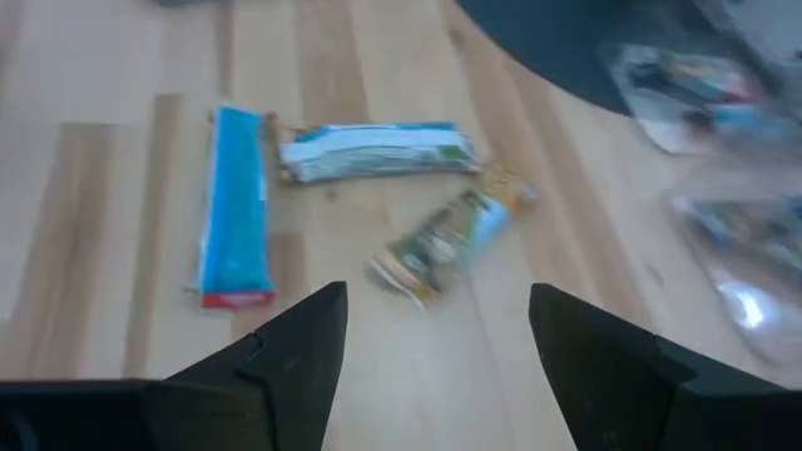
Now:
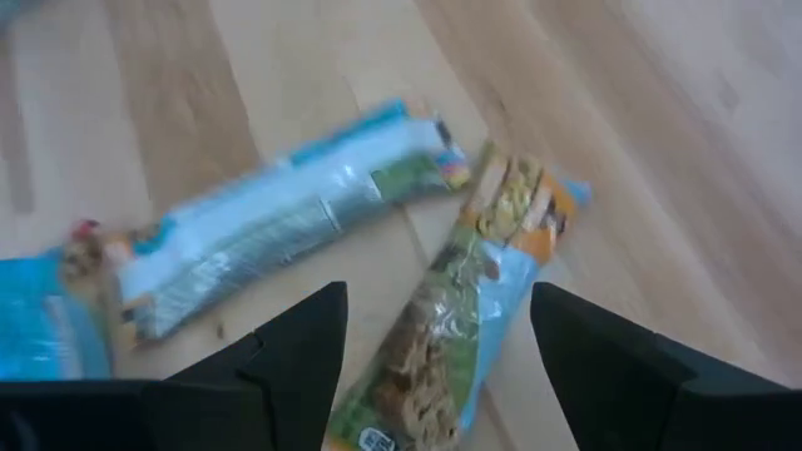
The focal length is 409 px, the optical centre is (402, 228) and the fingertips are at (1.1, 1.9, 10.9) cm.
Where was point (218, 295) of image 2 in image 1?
[342, 174]
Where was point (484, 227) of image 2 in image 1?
[487, 189]
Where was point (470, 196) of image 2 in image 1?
[478, 178]
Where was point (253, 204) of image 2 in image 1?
[373, 138]
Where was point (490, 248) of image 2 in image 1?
[488, 199]
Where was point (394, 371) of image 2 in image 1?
[432, 230]
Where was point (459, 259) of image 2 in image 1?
[472, 198]
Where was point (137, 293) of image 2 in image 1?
[291, 159]
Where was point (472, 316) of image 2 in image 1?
[474, 224]
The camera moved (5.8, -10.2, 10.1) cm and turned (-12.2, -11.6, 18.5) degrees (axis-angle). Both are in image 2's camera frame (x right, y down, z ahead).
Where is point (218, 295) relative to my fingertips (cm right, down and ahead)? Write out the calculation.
Match in image 1: (342, 174)
Lens distortion: small
With the camera's turn undone = (342, 174) rotated by (12.2, 11.6, -18.5) degrees = (394, 94)
Shift in y = 94 - 295 = -201 px
Pixels from centre = 94 - 228 = -134 px
Depth = (focal length * move down - pixels from centre * move ahead) / shift = (409 * (-10.2) - (-134) * 10.1) / (-201) = (-4171.8 - (-1353.4)) / (-201) = -2818.4 / (-201) = 14.0 cm
Right of the camera = (x - centre x) * depth / focal length = (218 - 402) * 14.0 / 409 = -6.3 cm
Down from the camera = (y - centre y) * depth / focal length = (295 - 228) * 14.0 / 409 = 2.3 cm
Offset = (right, down, depth) - fingertips = (-6.3, 2.3, 14.0) - (1.1, 1.9, 10.9) = (-7.4, 0.4, 3.1) cm
Between the fingers? no
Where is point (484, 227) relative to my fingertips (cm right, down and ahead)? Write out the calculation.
Match in image 1: (487, 189)
Lens distortion: small
With the camera's turn undone = (487, 189) rotated by (12.2, 11.6, -18.5) degrees = (550, 51)
Shift in y = 51 - 227 = -176 px
Pixels from centre = 51 - 228 = -177 px
Depth = (focal length * move down - pixels from centre * move ahead) / shift = (409 * (-10.2) - (-177) * 10.1) / (-176) = (-4171.8 - (-1787.7)) / (-176) = -2384.1 / (-176) = 13.5 cm
Right of the camera = (x - centre x) * depth / focal length = (484 - 402) * 13.5 / 409 = 2.7 cm
Down from the camera = (y - centre y) * depth / focal length = (227 - 228) * 13.5 / 409 = 0.0 cm
Offset = (right, down, depth) - fingertips = (2.7, 0.0, 13.5) - (1.1, 1.9, 10.9) = (1.6, -1.9, 2.6) cm
Between the fingers? no
